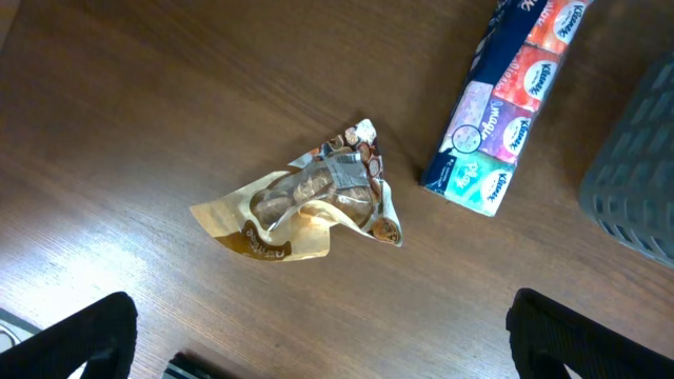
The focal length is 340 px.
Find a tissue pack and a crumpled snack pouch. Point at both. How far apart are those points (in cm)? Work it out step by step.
Tissue pack: at (506, 100), depth ≈ 31.9 cm
Crumpled snack pouch: at (305, 205), depth ≈ 35.3 cm
Difference across the image ≈ 21.5 cm
Depth difference = 35.3 - 31.9 = 3.4 cm
Straight-line distance = √(difference across the image² + depth difference²) = √(21.5² + 3.4²) = 21.8 cm
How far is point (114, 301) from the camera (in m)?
0.083
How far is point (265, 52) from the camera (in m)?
0.386
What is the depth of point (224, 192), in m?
0.400
